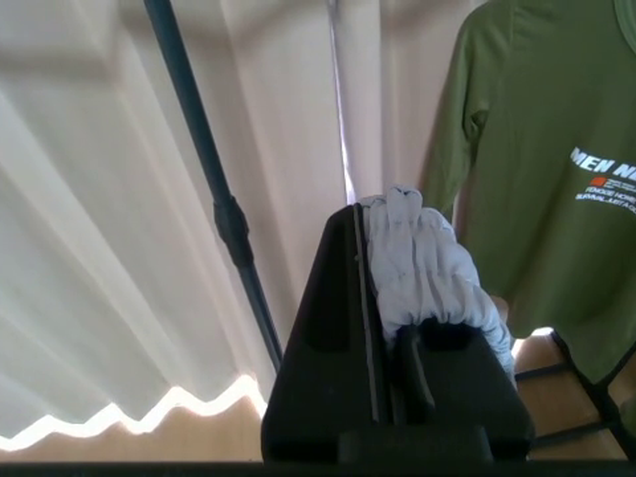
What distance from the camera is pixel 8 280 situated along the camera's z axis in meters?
0.793

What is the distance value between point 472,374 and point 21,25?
60.5cm

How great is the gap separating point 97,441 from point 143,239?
788 mm

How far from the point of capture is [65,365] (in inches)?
40.04

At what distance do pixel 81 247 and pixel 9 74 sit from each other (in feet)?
1.054

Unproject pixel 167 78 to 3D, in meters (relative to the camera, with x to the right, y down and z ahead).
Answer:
(-0.179, -0.191, 0.527)

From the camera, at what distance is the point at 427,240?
98 millimetres

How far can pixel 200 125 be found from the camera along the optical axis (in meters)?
0.407

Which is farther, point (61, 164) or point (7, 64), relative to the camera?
point (61, 164)

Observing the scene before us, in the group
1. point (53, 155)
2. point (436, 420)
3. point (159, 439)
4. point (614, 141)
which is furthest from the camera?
point (159, 439)

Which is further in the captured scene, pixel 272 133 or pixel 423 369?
pixel 272 133

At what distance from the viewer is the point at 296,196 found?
2.443 ft

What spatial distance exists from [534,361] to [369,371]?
1.271 metres

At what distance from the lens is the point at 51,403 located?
3.701 feet

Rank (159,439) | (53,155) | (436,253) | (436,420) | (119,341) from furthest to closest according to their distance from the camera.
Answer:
(159,439) → (119,341) → (53,155) → (436,253) → (436,420)

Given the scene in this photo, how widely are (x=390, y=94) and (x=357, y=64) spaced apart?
0.127 meters

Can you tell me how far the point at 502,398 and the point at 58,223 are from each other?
0.804 metres

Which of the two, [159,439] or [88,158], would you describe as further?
[159,439]

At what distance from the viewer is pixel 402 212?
4.28 inches

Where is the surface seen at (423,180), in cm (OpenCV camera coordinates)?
(17.7, -9.7, 73.1)

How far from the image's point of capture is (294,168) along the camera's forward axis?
2.287 ft

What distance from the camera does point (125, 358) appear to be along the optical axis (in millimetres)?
1078

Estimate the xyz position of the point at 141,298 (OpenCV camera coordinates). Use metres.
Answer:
(-0.337, 0.115, 0.843)
